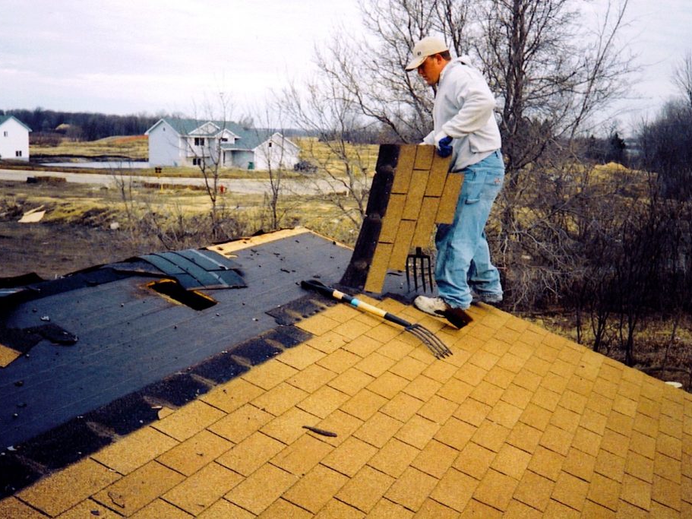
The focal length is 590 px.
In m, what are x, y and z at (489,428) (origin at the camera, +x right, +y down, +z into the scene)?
(0.75, 0.88, 3.07)

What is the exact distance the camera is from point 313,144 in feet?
53.6

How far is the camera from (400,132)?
15.7 meters

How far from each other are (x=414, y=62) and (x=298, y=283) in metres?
1.79

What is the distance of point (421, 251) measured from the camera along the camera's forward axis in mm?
4511

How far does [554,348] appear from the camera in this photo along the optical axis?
14.1ft

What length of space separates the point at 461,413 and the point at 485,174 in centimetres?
177

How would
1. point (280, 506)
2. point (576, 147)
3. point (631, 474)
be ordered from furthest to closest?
point (576, 147) → point (631, 474) → point (280, 506)

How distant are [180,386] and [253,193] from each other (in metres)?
30.7

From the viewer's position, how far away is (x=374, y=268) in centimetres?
437

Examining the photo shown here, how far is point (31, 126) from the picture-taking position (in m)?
71.6

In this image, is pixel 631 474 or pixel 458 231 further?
pixel 458 231

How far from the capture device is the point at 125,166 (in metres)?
51.1

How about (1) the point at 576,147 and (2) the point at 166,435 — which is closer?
(2) the point at 166,435

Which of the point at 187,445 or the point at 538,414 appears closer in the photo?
the point at 187,445

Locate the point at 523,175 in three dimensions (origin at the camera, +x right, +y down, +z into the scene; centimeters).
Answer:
(471, -221, 1552)

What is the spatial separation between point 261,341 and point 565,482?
68.0 inches

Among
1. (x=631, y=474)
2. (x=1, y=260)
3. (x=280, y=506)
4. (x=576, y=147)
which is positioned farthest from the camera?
(x=1, y=260)

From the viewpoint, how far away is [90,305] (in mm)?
3572

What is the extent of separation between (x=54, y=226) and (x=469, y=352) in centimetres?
2659

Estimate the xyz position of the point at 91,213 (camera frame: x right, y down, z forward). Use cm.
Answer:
(-1180, -215, 2748)

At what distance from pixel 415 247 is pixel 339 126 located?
12.1 metres

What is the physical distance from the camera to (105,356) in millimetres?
2956
